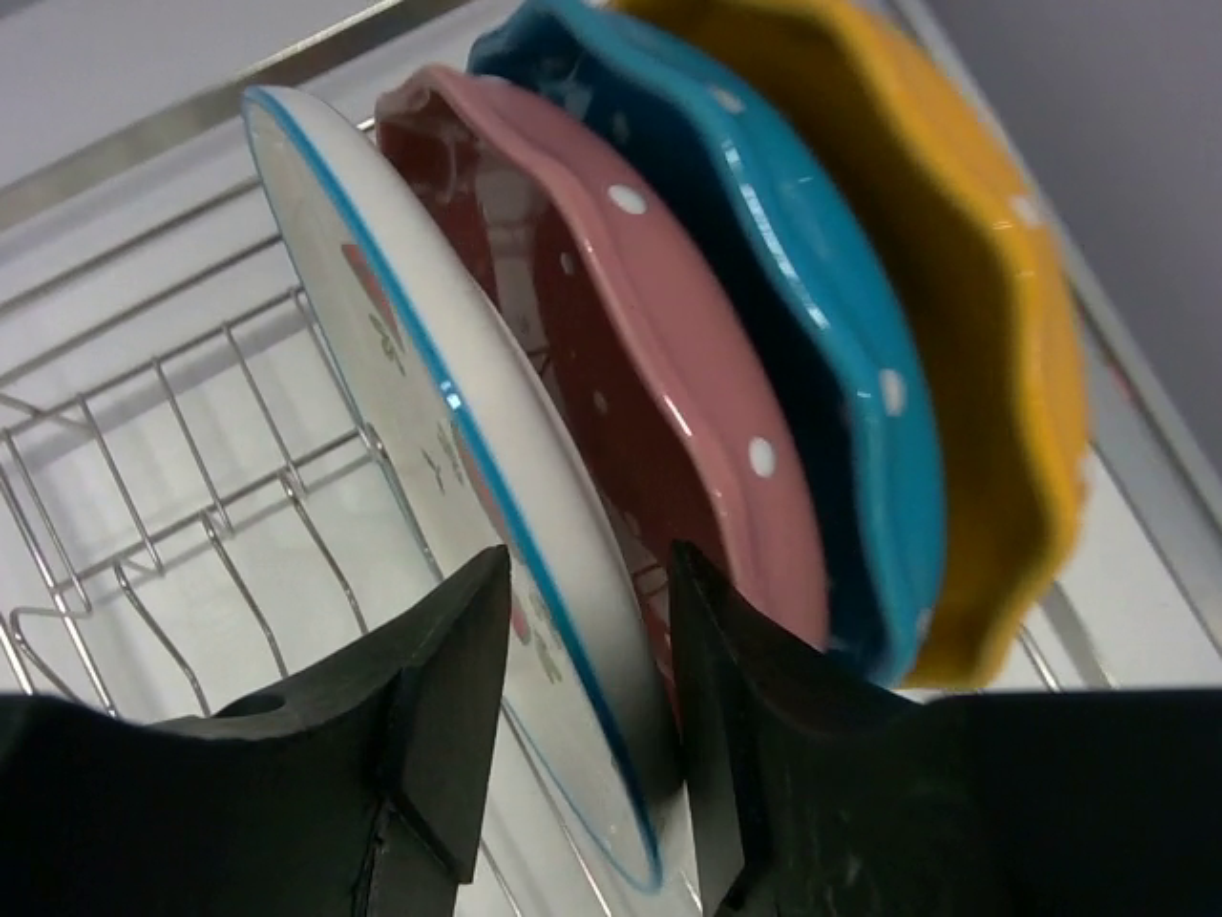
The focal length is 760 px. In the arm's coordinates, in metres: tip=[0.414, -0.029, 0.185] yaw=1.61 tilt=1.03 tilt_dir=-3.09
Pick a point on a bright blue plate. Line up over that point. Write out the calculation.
Bright blue plate: at (770, 220)
Where the gripper would land: (588, 561)
Gap right in the picture: about 0.030 m
Gap up in the picture: about 0.049 m
Picture right, in the arm's axes = (cos(yaw), sin(yaw)) = (cos(1.61), sin(1.61)) = (-0.039, 0.999)
Picture up, in the arm's axes = (-sin(yaw), cos(yaw)) = (-0.999, -0.039)
Move = gap right * picture right + gap up * picture up = 0.030 * (-0.039, 0.999) + 0.049 * (-0.999, -0.039) = (-0.050, 0.028) m
Target = tip + move = (0.414, -0.029) + (-0.050, 0.028) = (0.364, -0.001) m
Distance to move = sqrt((-0.050)^2 + 0.028^2) = 0.057 m
Lined up before moving (within 0.02 m)? 0.057 >= 0.02, so no
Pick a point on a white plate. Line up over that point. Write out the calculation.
White plate: at (434, 371)
Where the gripper would land: (588, 561)
Gap right in the picture: about -0.018 m
Gap up in the picture: about 0.025 m
Picture right, in the arm's axes = (cos(yaw), sin(yaw)) = (cos(1.61), sin(1.61)) = (-0.039, 0.999)
Picture up, in the arm's axes = (-sin(yaw), cos(yaw)) = (-0.999, -0.039)
Move = gap right * picture right + gap up * picture up = -0.018 * (-0.039, 0.999) + 0.025 * (-0.999, -0.039) = (-0.024, -0.019) m
Target = tip + move = (0.414, -0.029) + (-0.024, -0.019) = (0.390, -0.048) m
Distance to move = sqrt((-0.024)^2 + (-0.019)^2) = 0.031 m
Lined up before moving (within 0.02 m)? 0.031 >= 0.02, so no
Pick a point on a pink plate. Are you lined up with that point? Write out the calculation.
Pink plate: at (613, 304)
Where the gripper would land: (588, 561)
Gap right in the picture: about 0.006 m
Gap up in the picture: about 0.037 m
Picture right, in the arm's axes = (cos(yaw), sin(yaw)) = (cos(1.61), sin(1.61)) = (-0.039, 0.999)
Picture up, in the arm's axes = (-sin(yaw), cos(yaw)) = (-0.999, -0.039)
Move = gap right * picture right + gap up * picture up = 0.006 * (-0.039, 0.999) + 0.037 * (-0.999, -0.039) = (-0.037, 0.005) m
Target = tip + move = (0.414, -0.029) + (-0.037, 0.005) = (0.377, -0.024) m
Distance to move = sqrt((-0.037)^2 + 0.005^2) = 0.037 m
Lined up (within 0.02 m)? 0.037 >= 0.02, so no
